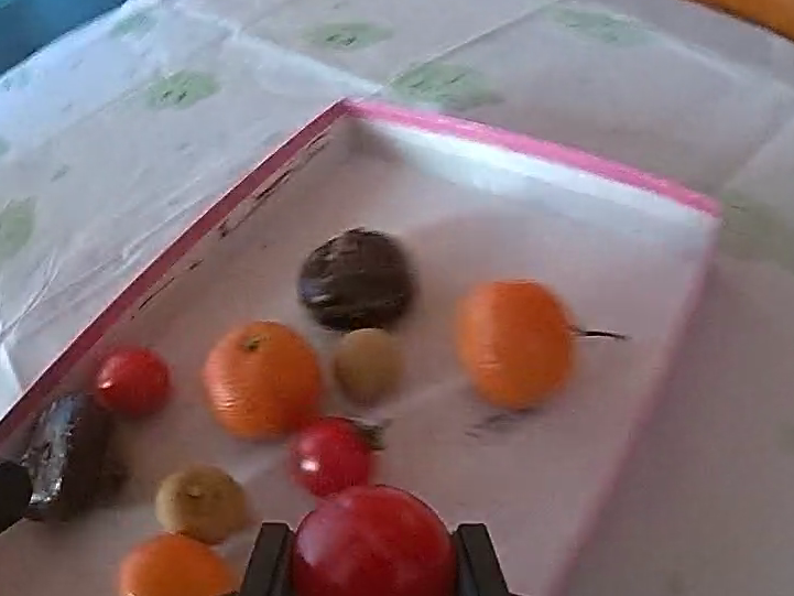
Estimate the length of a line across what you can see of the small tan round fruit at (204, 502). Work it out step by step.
Actual span ≈ 2.9 cm
Edges: (159, 488), (249, 517)
Apparent span = √((249 − 159)² + (517 − 488)²) = 95 px
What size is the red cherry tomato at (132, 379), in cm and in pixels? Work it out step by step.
Actual span ≈ 2.6 cm
Edges: (132, 347), (132, 418)
Apparent span = 418 − 347 = 71 px
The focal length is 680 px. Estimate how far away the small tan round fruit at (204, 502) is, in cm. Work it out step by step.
Depth = focal length × actual span ÷ apparent span = 680 × 2.9 ÷ 95 = 20.8 cm
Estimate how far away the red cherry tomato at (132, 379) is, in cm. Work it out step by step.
Depth = focal length × actual span ÷ apparent span = 680 × 2.6 ÷ 71 = 24.9 cm
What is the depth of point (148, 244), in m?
0.320
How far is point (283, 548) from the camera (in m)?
0.110
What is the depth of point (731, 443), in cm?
20.6
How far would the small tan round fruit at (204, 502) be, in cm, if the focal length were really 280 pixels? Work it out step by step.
Depth = focal length × actual span ÷ apparent span = 280 × 2.9 ÷ 95 = 8.5 cm
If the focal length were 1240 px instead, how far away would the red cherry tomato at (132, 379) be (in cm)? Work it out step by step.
Depth = focal length × actual span ÷ apparent span = 1240 × 2.6 ÷ 71 = 45.4 cm
